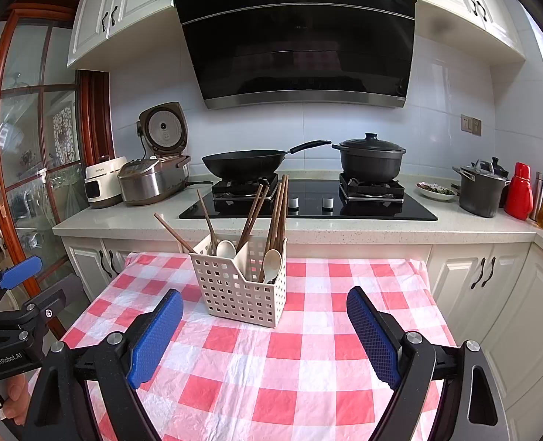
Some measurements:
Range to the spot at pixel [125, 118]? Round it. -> Looks like 42 inches.
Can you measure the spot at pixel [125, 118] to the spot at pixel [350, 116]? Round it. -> Around 50 inches.
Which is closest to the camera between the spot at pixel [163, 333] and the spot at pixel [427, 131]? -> That would be the spot at pixel [163, 333].
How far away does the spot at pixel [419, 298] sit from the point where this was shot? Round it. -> Around 16 inches.
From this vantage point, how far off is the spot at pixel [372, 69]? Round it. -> Looks like 28 inches.
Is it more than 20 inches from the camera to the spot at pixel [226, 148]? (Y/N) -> Y.
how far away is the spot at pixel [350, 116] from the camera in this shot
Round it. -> It's about 37 inches away.
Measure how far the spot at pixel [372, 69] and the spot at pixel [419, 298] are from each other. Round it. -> Roughly 33 inches.
